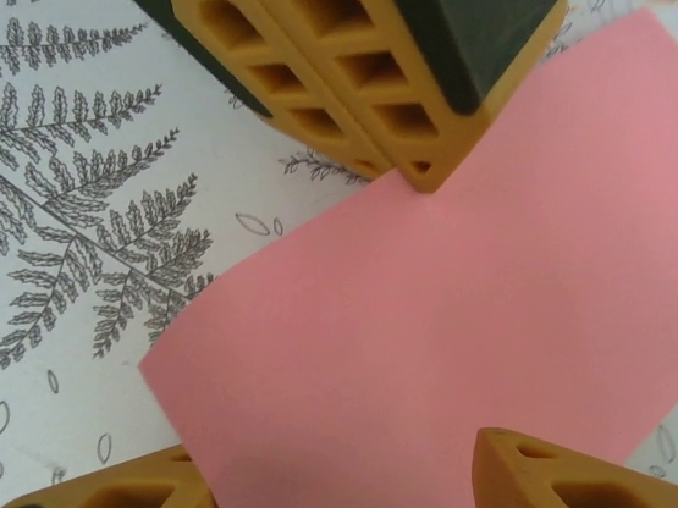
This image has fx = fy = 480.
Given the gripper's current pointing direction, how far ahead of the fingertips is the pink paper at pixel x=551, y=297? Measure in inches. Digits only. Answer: 1.8
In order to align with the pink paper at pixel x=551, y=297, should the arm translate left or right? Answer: right
